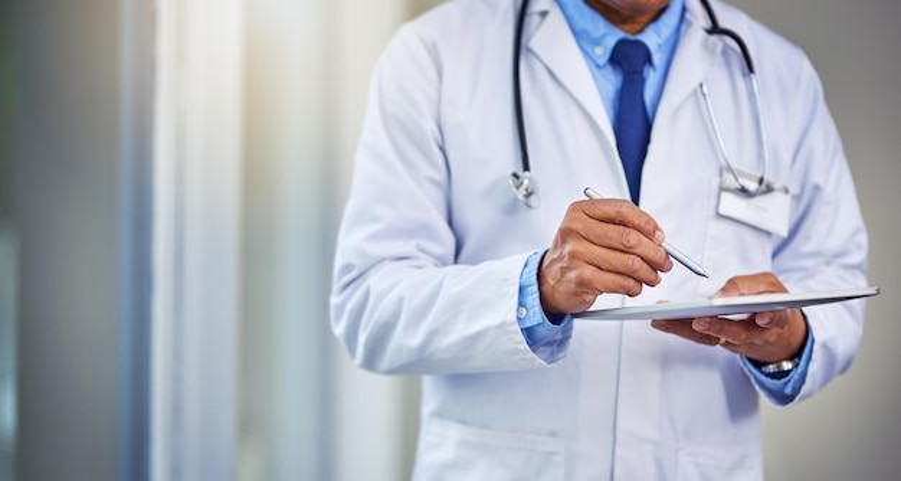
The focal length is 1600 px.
Prompt: Actual length of the digital tablet at [726, 304], please. [centimeters] Round it.
Response: 24

Prompt: Estimate, in the real 3D scene, the distance from the lab coat sleeve at [418, 241] to the blue necktie at [632, 111]. [centimeters] Round it.
Response: 25

Prompt: Checking: how far is the id badge at [756, 205] from my camera right now? [centimeters] Round it.
Response: 160

Prompt: How distant is the pen at [664, 245] from the id badge at [756, 205]? [centimeters] Round it.
Response: 28

Prompt: width of the lab coat sleeve at [418, 241]? [centimeters] Round it.
Response: 19

